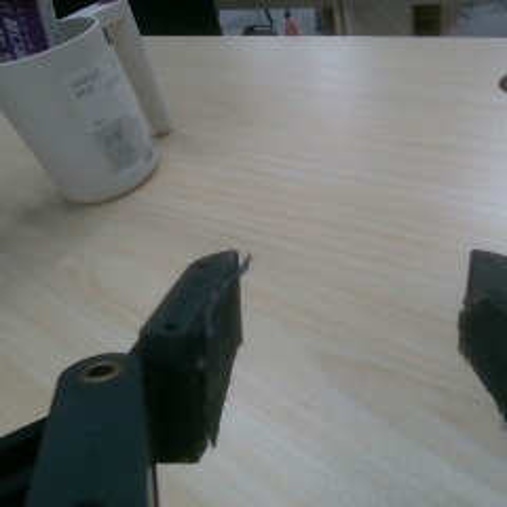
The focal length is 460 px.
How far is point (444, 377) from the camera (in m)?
0.171
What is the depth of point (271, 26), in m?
2.523
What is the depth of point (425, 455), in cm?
15.2
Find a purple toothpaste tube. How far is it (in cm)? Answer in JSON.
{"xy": [9, 28], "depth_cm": 25.4}
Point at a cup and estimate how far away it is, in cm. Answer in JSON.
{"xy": [77, 100], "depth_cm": 26.3}
